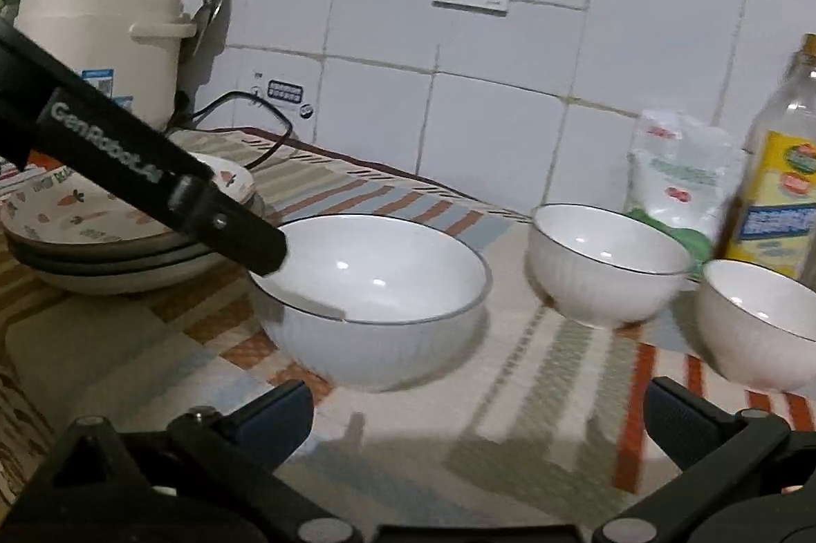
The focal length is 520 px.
Operator: If this photo were rotated a quarter turn anticlockwise, which part would the large white bowl at column 608, row 270 end up in, bottom or top?
Options: bottom | top
Robot: top
Operator: If this photo were printed as a transparency, would the large white bowl at column 608, row 270 appear on the right or left when viewed face-up?
Options: right | left
Robot: right
